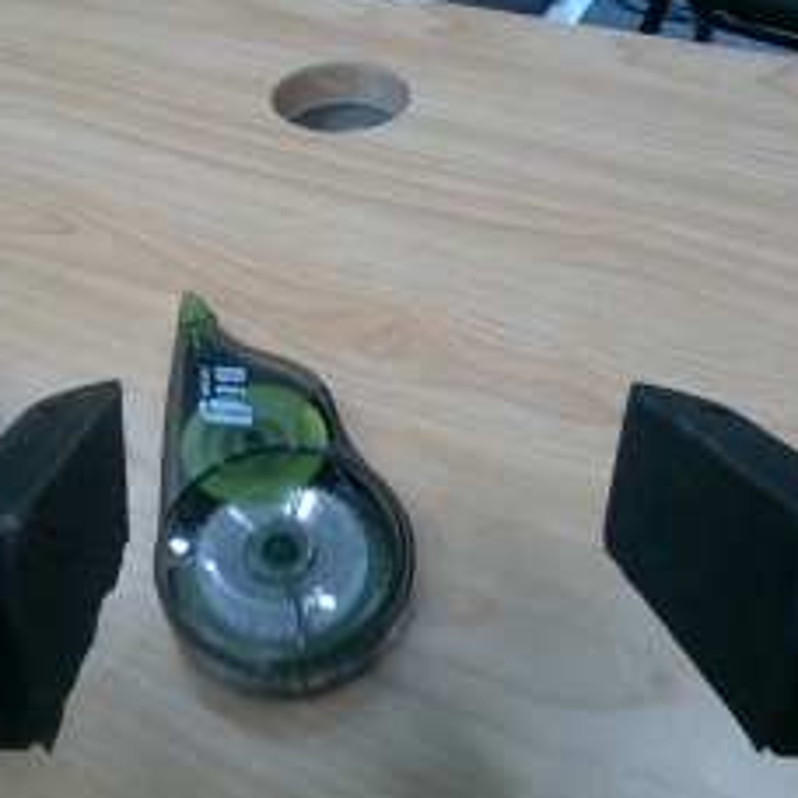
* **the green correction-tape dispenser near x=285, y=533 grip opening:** 2 inches
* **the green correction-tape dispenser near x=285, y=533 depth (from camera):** 6 inches
